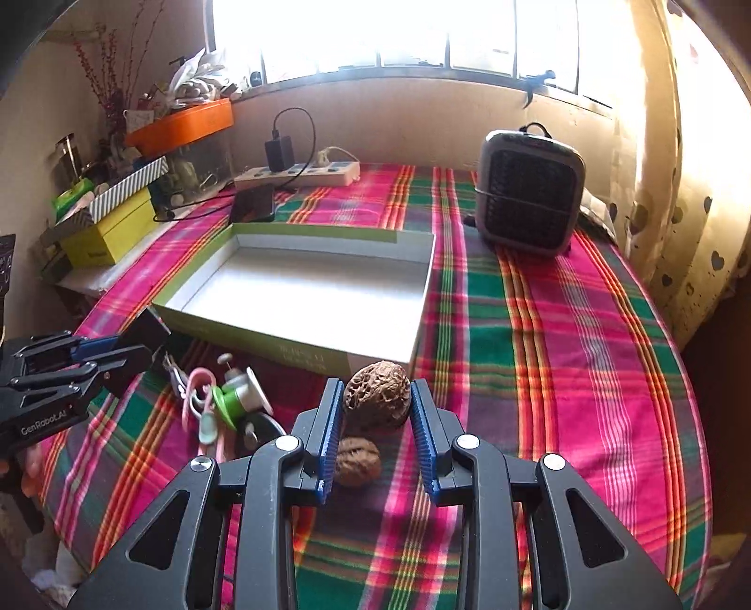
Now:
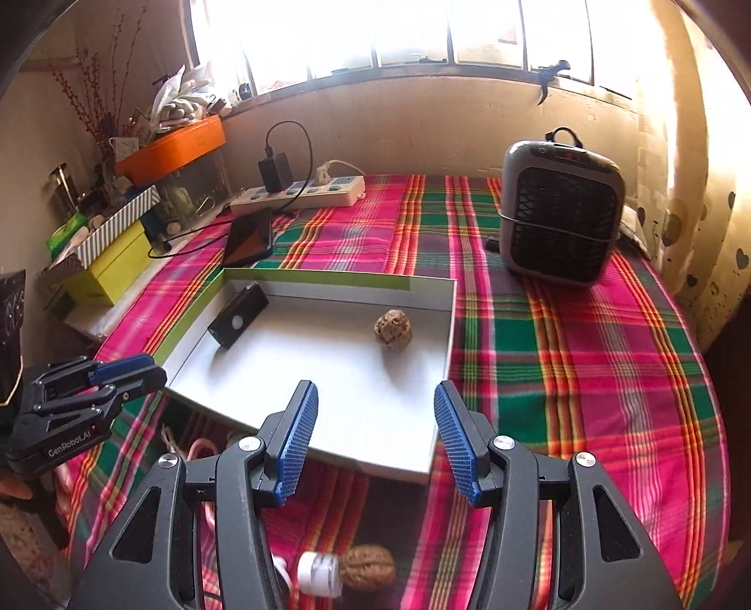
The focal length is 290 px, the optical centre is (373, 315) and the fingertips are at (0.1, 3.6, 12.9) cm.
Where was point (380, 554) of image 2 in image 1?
[366, 443]
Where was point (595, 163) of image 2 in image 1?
[557, 148]
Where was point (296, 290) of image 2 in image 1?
[297, 243]
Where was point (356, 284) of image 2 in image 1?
[349, 237]
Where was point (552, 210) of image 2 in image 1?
[519, 186]
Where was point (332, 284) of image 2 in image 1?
[328, 237]
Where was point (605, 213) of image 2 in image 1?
[565, 190]
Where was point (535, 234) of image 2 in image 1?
[505, 206]
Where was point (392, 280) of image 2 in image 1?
[381, 233]
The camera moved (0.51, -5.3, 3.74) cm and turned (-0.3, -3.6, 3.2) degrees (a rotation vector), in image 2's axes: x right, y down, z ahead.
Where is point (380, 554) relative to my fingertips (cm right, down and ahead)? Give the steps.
Match in image 1: (366, 443)
Lens distortion: too large to triangulate
Depth ≈ 11.0 cm
Right of the camera ≈ 0.4 cm
Down from the camera ≈ 12.2 cm
From the fingertips = (right, down, depth) - fingertips = (0.4, 12.2, 11.0) - (0.1, 3.6, 12.9) = (0.3, 8.6, -1.9) cm
Between the fingers? no
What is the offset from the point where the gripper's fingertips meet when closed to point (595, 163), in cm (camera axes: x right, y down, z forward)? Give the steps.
Match in image 1: (557, 148)
Lens distortion: too large to triangulate
Depth ≈ 15.8 cm
Right of the camera ≈ 18.1 cm
Down from the camera ≈ -12.3 cm
From the fingertips = (right, down, depth) - fingertips = (18.1, -12.3, 15.8) - (0.1, 3.6, 12.9) = (18.0, -15.9, 2.9) cm
Between the fingers? no
